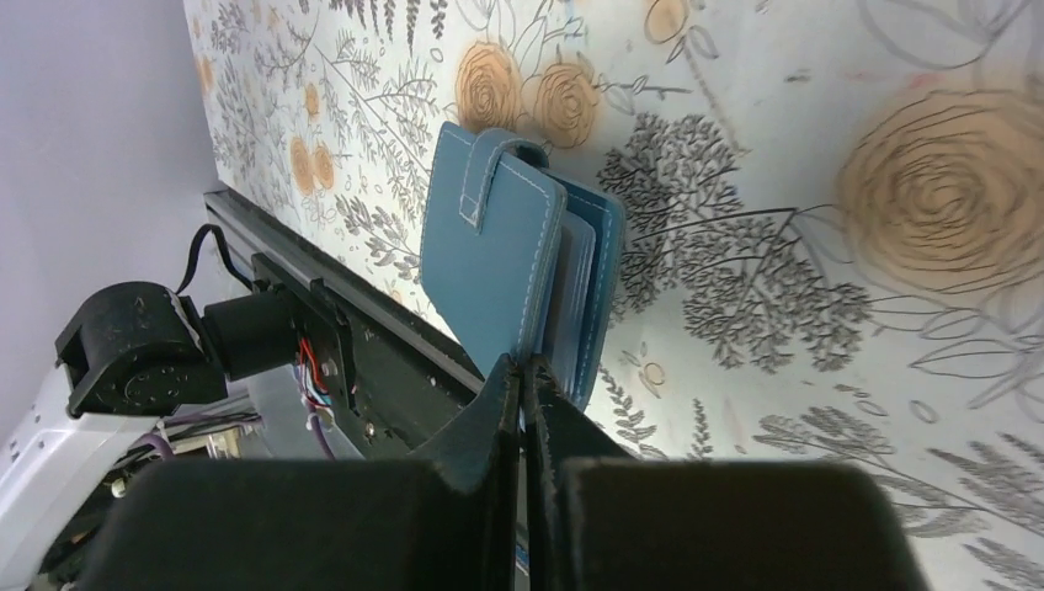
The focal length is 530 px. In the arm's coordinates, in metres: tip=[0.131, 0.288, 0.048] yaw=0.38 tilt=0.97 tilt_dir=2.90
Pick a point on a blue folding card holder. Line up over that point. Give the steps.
Blue folding card holder: pixel (516, 282)
Where the gripper would land: (624, 325)
Gap right in the picture ≈ -0.003 m
Gap up in the picture ≈ 0.025 m
Picture right, in the arm's axes = (cos(yaw), sin(yaw)) = (cos(0.38), sin(0.38)) = (0.929, 0.371)
Picture up, in the arm's axes = (-sin(yaw), cos(yaw)) = (-0.371, 0.929)
Move = gap right × picture right + gap up × picture up = -0.003 × (0.929, 0.371) + 0.025 × (-0.371, 0.929) = (-0.012, 0.022) m
Target = tip + move = (0.131, 0.288) + (-0.012, 0.022) = (0.119, 0.310) m
Distance to move = √((-0.012)² + 0.022²) = 0.025 m
Lined up to begin with (within 0.02 m)? 0.025 ≥ 0.02, so no
